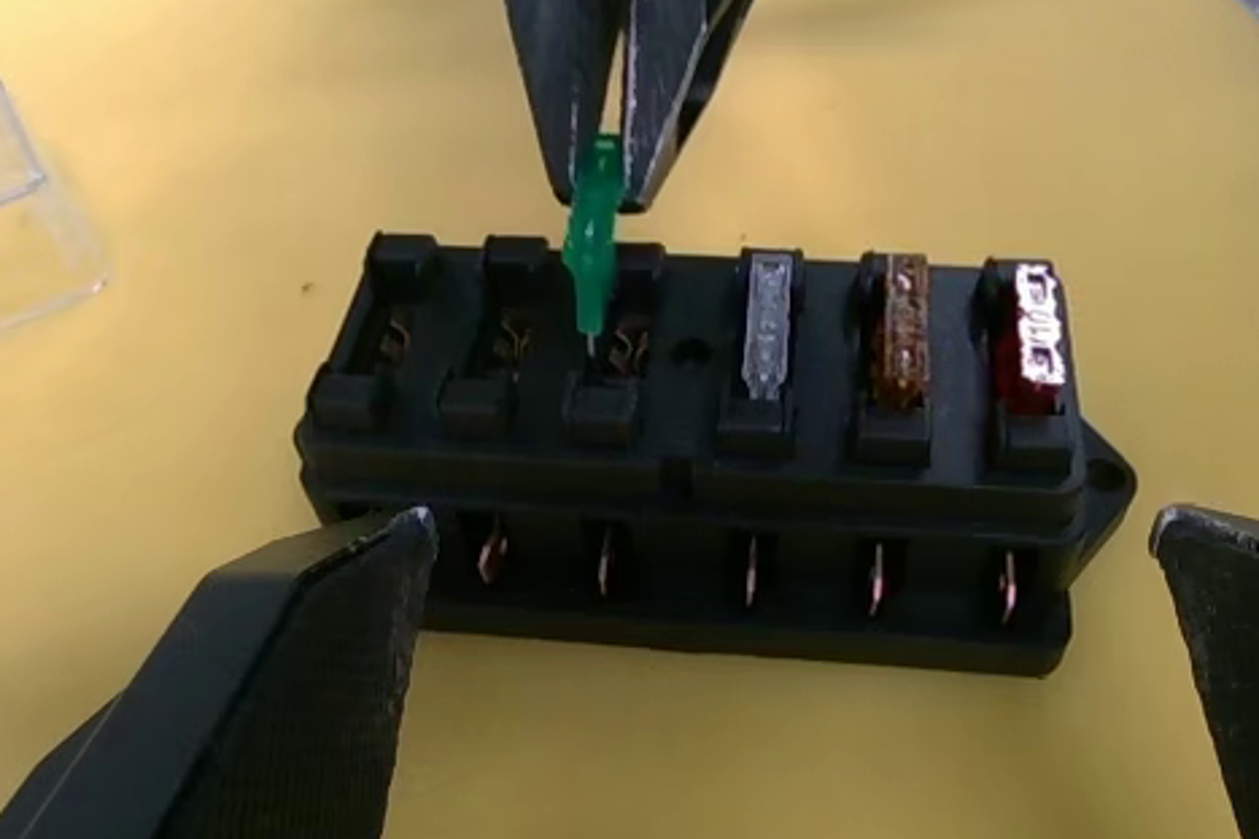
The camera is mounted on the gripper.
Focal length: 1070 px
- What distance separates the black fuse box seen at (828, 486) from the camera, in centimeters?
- It's roughly 12.3 cm from the lens.
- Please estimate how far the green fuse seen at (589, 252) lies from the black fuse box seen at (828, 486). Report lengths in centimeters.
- Somewhere around 3.9 cm.
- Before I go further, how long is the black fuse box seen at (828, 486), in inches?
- 4.3 in.
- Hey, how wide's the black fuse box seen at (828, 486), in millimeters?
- Just about 51 mm.
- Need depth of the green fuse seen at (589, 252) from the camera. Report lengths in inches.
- Looks like 5.0 in.
